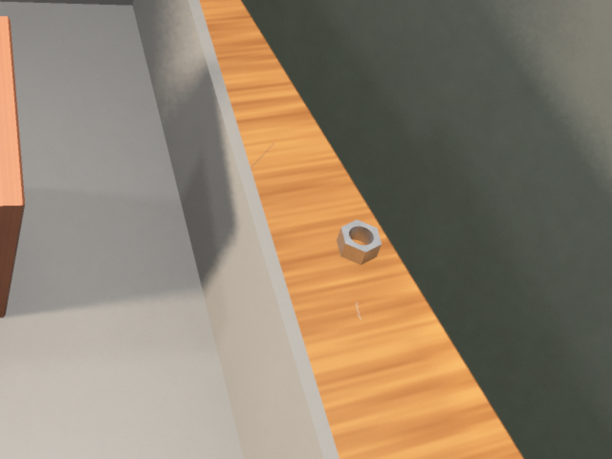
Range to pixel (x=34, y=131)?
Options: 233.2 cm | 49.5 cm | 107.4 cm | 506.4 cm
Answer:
49.5 cm
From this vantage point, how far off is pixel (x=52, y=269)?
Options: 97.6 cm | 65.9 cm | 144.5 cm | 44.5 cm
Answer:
44.5 cm
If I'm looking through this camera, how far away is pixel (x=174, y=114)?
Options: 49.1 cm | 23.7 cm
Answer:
49.1 cm
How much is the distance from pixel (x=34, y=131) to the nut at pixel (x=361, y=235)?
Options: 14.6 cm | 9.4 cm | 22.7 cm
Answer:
14.6 cm
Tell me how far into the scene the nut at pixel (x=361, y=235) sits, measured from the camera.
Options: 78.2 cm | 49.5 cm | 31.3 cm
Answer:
49.5 cm
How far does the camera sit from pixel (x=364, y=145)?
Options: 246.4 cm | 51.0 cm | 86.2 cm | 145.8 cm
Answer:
86.2 cm
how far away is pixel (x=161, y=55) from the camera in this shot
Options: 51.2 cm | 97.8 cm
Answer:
51.2 cm
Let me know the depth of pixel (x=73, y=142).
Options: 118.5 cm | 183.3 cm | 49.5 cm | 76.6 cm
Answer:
49.5 cm
